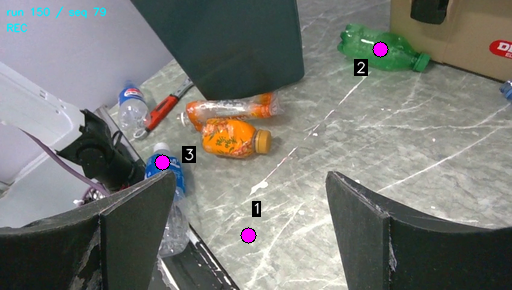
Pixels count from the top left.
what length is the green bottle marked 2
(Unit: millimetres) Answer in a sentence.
The object referred to as the green bottle marked 2 is roughly 156 mm long.
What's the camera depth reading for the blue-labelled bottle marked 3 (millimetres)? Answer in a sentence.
The blue-labelled bottle marked 3 sits 448 mm from the camera.
